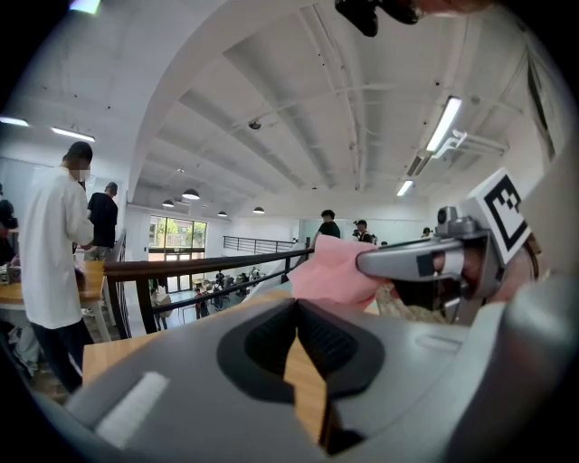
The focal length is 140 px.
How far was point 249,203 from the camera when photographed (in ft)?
24.812

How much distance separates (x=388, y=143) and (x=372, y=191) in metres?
3.100

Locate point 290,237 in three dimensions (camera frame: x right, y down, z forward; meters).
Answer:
(-0.124, 0.302, 6.758)

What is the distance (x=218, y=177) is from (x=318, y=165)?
14.137ft

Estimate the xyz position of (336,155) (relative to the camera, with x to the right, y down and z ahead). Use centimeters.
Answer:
(133.6, -234.5, 376.5)

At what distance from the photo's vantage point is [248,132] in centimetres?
312.0

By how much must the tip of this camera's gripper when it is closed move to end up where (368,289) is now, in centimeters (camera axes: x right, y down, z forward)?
(8.3, 1.7, 3.5)

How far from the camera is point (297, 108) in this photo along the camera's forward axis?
2.261m

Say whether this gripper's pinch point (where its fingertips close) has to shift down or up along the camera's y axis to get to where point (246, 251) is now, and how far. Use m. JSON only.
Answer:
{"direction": "down", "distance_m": 1.119}

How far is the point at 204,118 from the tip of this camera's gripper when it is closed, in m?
4.143

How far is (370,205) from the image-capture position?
550.4 centimetres

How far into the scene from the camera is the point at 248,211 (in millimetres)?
7581

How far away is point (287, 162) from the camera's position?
4.647m

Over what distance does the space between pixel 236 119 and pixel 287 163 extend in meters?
2.395

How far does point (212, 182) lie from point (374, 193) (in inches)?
284.26

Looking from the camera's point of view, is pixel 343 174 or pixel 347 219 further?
pixel 347 219

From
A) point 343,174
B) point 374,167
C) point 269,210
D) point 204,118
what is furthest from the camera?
point 269,210

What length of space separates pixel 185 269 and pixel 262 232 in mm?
6735

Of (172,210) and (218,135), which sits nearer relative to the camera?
(218,135)

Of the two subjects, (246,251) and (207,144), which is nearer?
(207,144)

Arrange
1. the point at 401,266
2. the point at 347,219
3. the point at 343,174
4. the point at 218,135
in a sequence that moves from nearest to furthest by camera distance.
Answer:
the point at 401,266
the point at 218,135
the point at 343,174
the point at 347,219

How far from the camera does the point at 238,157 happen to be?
426.6 centimetres

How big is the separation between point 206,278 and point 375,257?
33.471 ft

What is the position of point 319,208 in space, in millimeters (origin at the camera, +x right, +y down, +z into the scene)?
(1251, -1086, 6334)

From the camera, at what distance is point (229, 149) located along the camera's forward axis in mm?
3739

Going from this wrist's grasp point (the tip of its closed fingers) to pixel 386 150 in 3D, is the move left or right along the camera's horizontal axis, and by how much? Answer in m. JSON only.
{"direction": "right", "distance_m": 2.471}

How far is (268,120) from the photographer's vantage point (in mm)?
2616
